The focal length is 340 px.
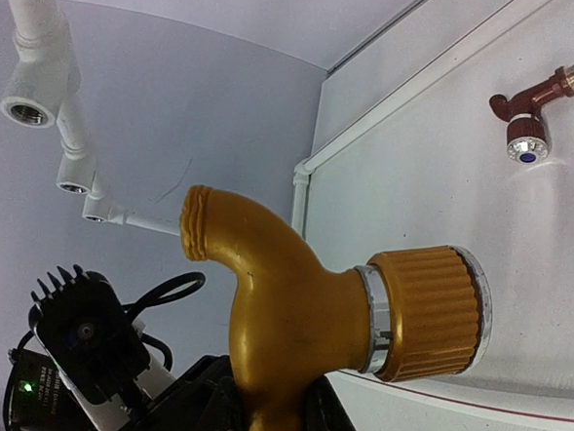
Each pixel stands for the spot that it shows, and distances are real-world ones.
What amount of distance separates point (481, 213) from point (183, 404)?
0.31 metres

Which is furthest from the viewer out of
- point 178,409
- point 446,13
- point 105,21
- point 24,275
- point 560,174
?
point 105,21

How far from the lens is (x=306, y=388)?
0.08m

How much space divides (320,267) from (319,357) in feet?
0.08

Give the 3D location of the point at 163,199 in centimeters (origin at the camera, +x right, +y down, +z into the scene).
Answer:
(-25.0, -3.3, 64.9)

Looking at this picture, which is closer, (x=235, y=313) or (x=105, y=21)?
(x=235, y=313)

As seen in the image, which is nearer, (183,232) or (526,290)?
(183,232)

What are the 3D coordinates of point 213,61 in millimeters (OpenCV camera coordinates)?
(-165, -354, 706)

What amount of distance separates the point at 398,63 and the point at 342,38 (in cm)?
22.7

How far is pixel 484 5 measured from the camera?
32.3cm

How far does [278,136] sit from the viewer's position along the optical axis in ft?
2.48

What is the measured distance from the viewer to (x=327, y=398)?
7.7cm

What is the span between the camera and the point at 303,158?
30.56 inches

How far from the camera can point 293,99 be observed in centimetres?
77.7

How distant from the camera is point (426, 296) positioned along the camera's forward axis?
0.275ft

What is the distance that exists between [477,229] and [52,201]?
70.9 cm

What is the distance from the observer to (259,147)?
73.6 cm

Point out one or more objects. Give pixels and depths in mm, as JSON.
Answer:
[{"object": "reddish-brown faucet", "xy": [527, 119], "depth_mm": 234}]
